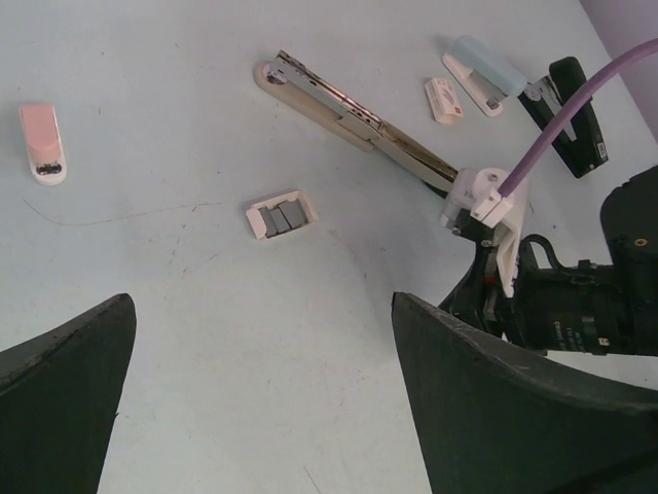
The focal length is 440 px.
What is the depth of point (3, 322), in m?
0.324
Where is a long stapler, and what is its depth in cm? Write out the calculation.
Pixel: (285, 77)
Edge pixels: (345, 139), (365, 108)
Size in pixels = sqrt((365 - 345)**2 + (139 - 108)**2) = 37 px
Real size ~ 3.8 cm
Distance = focal length * real size / size in pixels = 440 * 3.8 / 37 = 45.2 cm
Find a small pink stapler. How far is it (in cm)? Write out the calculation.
Pixel: (45, 153)
Edge pixels: (36, 104), (51, 185)
Size in pixels = sqrt((51 - 36)**2 + (185 - 104)**2) = 82 px
Real size ~ 6.4 cm
Distance = focal length * real size / size in pixels = 440 * 6.4 / 82 = 34.3 cm
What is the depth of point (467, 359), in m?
0.093
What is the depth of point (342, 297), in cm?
41.7
